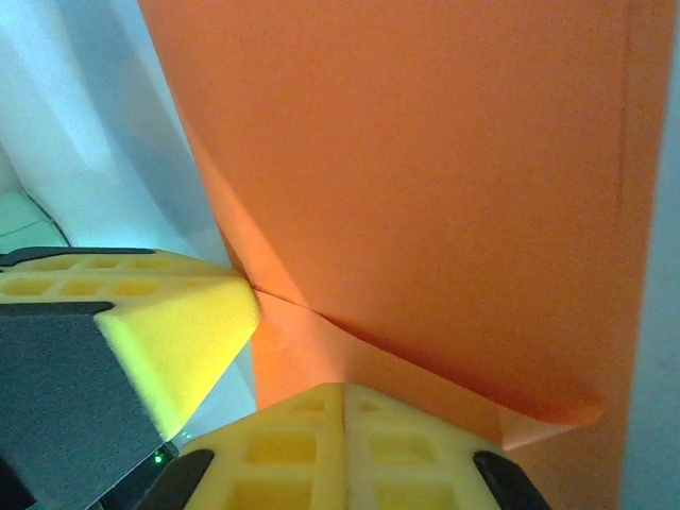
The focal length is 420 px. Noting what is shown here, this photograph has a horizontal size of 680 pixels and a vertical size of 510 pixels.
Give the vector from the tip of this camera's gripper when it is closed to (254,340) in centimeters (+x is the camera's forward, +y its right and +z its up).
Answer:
(3.2, -2.7, 0.8)

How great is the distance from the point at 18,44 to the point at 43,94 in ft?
0.080

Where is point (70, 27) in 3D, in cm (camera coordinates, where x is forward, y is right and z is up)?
(14.4, -9.3, 7.9)

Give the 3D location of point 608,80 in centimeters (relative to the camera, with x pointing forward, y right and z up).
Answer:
(3.9, 2.5, 1.6)

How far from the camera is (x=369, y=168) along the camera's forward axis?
0.220ft

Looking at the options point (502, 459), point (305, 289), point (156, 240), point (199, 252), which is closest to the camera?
point (502, 459)

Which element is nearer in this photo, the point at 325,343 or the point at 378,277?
the point at 378,277

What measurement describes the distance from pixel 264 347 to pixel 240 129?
6.4 cm

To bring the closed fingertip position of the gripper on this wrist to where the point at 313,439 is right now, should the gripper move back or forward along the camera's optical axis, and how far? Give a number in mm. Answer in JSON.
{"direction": "back", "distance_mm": 25}

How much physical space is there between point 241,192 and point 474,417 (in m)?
0.068

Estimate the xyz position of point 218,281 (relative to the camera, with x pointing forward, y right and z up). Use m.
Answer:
(0.108, -0.031, -0.007)

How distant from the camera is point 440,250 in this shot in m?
0.062

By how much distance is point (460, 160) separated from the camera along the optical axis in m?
0.054

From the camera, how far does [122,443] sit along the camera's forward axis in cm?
9.3

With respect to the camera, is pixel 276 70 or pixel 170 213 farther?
pixel 170 213

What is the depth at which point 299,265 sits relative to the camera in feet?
0.307

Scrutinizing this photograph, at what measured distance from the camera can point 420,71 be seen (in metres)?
0.053

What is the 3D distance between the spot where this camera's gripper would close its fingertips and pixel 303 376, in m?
0.019

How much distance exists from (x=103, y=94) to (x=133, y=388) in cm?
11.1

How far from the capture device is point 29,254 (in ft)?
0.389

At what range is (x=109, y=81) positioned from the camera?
13.7cm

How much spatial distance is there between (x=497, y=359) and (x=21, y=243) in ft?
1.494

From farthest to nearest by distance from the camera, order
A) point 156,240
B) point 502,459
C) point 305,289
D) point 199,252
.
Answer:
point 156,240, point 199,252, point 305,289, point 502,459

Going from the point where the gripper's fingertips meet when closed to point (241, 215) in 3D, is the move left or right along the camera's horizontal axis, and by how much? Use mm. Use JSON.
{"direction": "left", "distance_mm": 25}

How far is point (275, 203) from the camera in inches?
3.58
